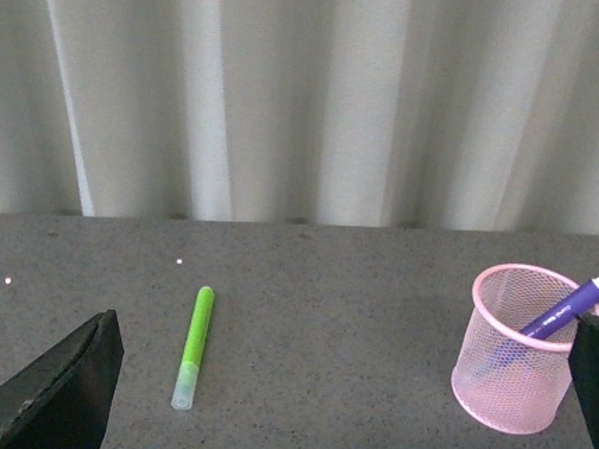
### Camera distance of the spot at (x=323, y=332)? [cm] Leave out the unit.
50.5

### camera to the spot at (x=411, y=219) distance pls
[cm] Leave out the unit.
69.8

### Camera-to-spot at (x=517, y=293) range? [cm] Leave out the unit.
44.7

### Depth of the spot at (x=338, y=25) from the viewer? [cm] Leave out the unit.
54.6

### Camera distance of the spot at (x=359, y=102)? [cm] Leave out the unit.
57.7

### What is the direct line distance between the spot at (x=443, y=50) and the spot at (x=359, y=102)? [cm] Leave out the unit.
10.3

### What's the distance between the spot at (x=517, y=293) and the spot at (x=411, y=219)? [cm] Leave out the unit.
26.1

